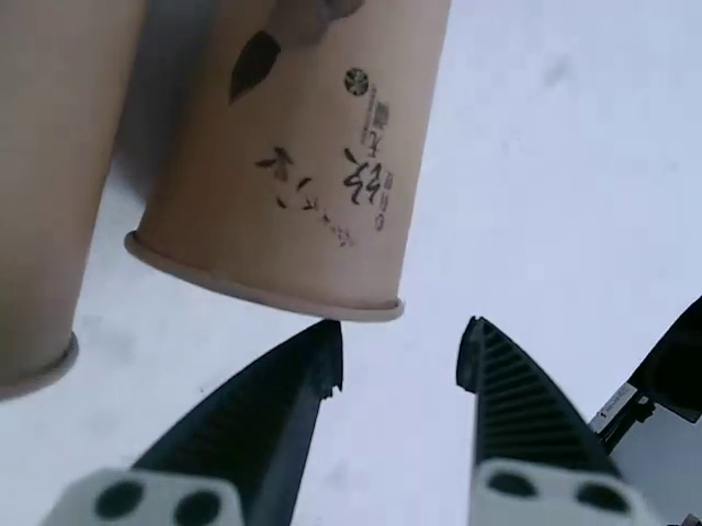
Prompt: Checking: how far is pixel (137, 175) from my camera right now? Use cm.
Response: 14.9 cm

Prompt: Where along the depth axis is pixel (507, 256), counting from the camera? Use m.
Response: 0.280 m

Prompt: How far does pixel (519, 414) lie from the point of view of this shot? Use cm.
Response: 9.4 cm

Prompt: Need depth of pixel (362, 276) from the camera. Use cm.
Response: 11.8 cm

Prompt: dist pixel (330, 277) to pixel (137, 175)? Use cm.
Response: 7.6 cm

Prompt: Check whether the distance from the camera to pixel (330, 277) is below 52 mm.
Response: no

